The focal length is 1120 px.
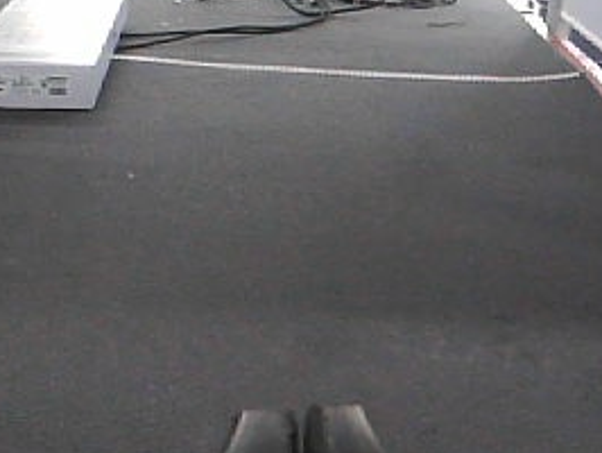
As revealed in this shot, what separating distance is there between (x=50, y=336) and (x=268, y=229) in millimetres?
225

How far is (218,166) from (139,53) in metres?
0.517

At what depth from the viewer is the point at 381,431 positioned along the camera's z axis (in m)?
0.533

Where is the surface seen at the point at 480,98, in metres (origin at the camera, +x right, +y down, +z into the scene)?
(0.202, -0.144, 1.251)

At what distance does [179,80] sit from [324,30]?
1.392 feet

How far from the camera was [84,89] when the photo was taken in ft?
3.661

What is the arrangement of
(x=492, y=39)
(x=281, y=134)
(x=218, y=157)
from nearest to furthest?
(x=218, y=157)
(x=281, y=134)
(x=492, y=39)

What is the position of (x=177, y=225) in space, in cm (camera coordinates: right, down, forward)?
(-8.9, -0.1, 80.5)

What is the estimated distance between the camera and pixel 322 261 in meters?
0.748

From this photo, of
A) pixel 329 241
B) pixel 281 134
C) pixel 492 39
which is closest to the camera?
pixel 329 241

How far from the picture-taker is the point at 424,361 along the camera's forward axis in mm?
609

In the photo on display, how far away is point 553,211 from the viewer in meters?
0.866

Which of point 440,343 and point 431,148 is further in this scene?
point 431,148

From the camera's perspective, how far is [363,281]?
0.716 metres

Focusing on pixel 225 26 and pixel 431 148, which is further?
pixel 225 26

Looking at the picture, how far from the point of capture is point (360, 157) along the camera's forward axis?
0.995 metres

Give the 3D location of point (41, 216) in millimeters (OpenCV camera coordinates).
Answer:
(-187, -7, 808)

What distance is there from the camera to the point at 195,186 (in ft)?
2.935

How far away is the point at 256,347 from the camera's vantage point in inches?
24.26

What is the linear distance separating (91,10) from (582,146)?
26.21 inches

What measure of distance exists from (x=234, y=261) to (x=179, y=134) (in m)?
0.331

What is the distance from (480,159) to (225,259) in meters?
0.352
